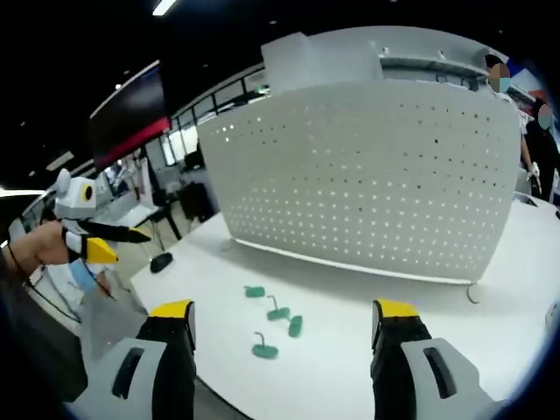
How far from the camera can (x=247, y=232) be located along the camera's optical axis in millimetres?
524

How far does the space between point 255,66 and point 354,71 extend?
7.229 ft

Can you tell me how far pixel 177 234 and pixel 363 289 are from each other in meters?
1.014

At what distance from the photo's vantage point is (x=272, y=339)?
0.276m

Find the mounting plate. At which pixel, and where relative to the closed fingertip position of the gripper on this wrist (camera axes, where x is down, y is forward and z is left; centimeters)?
(376, 184), offset (-10.8, 14.8, -14.2)

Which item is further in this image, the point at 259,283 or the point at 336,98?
the point at 259,283

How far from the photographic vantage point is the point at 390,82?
7.15 inches

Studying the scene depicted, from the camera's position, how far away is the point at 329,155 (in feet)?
0.970

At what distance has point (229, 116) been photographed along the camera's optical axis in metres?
0.353

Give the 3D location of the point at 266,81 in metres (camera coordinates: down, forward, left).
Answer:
(-2.738, 3.042, 0.348)

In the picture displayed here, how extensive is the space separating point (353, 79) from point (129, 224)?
2913 mm

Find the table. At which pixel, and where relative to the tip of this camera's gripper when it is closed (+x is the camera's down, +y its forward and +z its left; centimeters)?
(350, 289), offset (9.5, 21.6, -12.6)

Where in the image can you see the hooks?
(278, 311)

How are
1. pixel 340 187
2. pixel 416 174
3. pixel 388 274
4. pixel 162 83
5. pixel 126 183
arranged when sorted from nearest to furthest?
pixel 416 174
pixel 340 187
pixel 388 274
pixel 162 83
pixel 126 183

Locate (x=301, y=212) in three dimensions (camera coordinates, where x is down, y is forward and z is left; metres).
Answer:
(-0.008, 0.388, -0.037)

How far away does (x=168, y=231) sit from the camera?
8.855ft

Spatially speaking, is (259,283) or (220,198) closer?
(259,283)

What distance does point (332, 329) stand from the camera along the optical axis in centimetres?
27.3

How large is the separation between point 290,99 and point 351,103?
0.106 meters

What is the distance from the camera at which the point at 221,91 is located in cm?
357.8

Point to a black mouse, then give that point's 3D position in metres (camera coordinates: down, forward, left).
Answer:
(159, 261), at (0.149, 0.503, 0.411)
